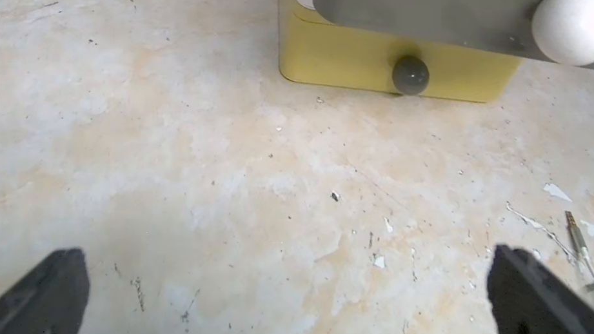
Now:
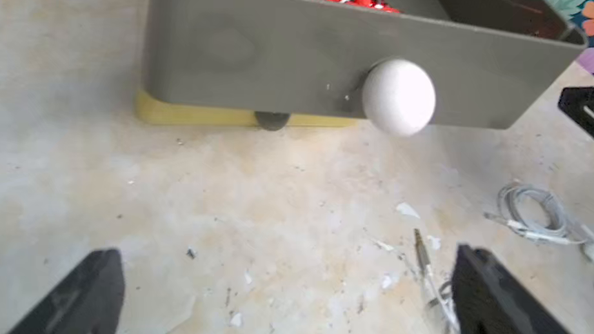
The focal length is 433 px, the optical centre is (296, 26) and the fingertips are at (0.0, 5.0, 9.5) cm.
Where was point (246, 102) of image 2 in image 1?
[415, 27]
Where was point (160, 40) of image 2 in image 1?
out of view
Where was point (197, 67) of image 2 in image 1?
out of view
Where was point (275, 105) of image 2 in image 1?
[440, 33]
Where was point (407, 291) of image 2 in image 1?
[560, 270]
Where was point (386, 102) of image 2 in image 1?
[565, 24]
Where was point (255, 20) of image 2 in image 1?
out of view
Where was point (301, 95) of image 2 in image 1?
[466, 25]
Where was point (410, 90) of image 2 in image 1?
[593, 13]
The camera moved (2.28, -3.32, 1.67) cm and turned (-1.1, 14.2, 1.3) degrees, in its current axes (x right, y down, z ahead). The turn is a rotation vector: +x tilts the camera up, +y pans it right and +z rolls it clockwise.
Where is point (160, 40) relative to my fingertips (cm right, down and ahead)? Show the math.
In image 1: out of view, so can't triangulate
Depth ≈ 15.5 cm
Right of the camera = (x − centre x) × depth / focal length = (160 − 296) × 15.5 / 433 = -4.9 cm
Down from the camera = (y − centre y) × depth / focal length = (40 − 26) × 15.5 / 433 = 0.5 cm
Offset = (right, down, depth) − fingertips = (-4.9, 0.5, 15.5) − (0.0, 5.0, 9.5) = (-4.9, -4.5, 6.0) cm
Would closing now pinch that exact spot? no
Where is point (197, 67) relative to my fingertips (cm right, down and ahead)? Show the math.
In image 1: out of view, so can't triangulate
Depth ≈ 16.2 cm
Right of the camera = (x − centre x) × depth / focal length = (197 − 296) × 16.2 / 433 = -3.7 cm
Down from the camera = (y − centre y) × depth / focal length = (67 − 26) × 16.2 / 433 = 1.5 cm
Offset = (right, down, depth) − fingertips = (-3.7, 1.5, 16.2) − (0.0, 5.0, 9.5) = (-3.7, -3.5, 6.7) cm
Would closing now pinch that exact spot? no
